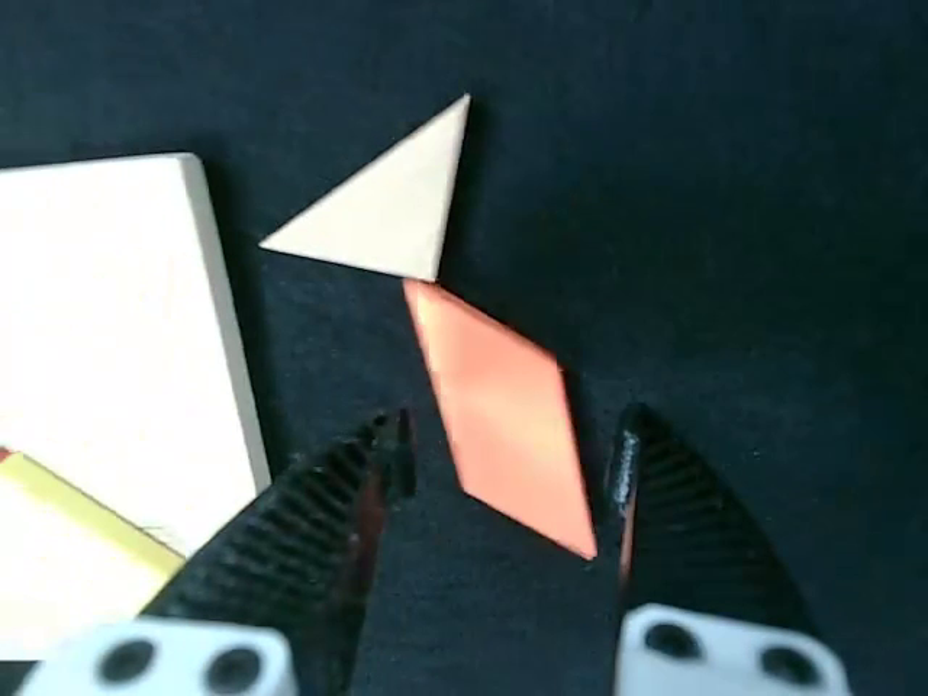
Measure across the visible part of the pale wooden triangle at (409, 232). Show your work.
True size ≈ 2.4 cm
Edges: (363, 168), (437, 270)
Size in pixels = sqrt((437 - 363)^2 + (270 - 168)^2) = 126 px
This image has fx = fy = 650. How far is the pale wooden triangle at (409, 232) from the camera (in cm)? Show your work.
Distance from the camera = focal length * true size / size in pixels = 650 * 2.4 / 126 = 12.4 cm
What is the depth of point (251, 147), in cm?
12.7
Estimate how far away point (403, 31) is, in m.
0.119
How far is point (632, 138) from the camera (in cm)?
12.4
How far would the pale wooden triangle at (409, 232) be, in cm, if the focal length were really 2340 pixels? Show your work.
Distance from the camera = focal length * true size / size in pixels = 2340 * 2.4 / 126 = 44.6 cm
